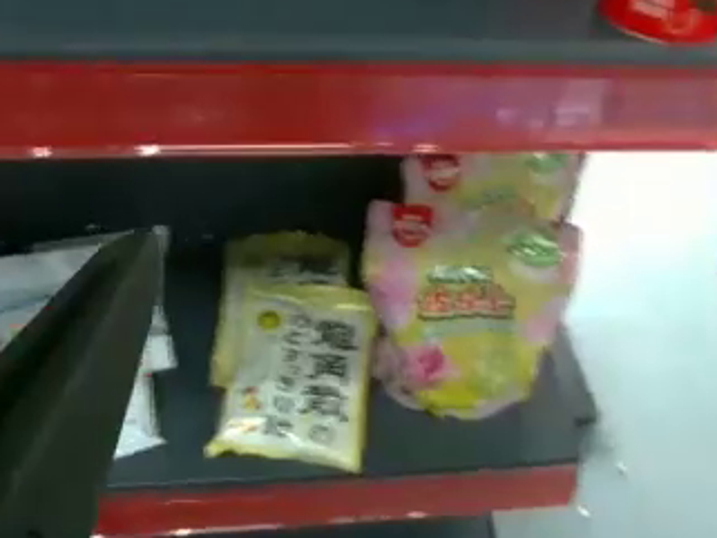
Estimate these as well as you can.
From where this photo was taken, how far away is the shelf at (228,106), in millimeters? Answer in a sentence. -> Measured from the camera, the shelf at (228,106) is 321 mm away.
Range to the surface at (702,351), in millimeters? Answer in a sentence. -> In camera coordinates, the surface at (702,351) has a depth of 1455 mm.
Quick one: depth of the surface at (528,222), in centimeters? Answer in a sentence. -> Measured from the camera, the surface at (528,222) is 59.7 cm away.
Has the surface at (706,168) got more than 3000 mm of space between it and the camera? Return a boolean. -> false
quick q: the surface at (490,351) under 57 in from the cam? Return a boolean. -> true
